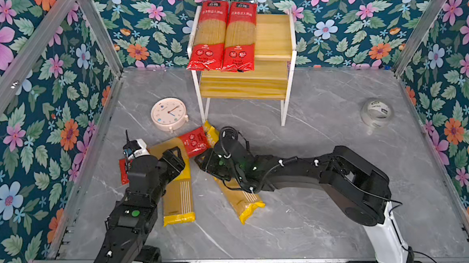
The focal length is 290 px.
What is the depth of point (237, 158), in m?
0.72
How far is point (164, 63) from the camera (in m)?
1.26
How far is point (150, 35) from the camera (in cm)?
114.2
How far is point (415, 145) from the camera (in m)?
1.01
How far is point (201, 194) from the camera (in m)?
0.91
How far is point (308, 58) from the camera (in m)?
1.23
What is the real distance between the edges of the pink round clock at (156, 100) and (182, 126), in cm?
15.0
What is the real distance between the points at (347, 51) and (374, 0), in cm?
23.7
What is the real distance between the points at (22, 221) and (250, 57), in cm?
73.1
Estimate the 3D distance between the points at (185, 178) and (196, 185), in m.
0.04
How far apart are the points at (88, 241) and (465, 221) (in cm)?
112.0
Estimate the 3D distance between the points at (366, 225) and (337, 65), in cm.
83.1
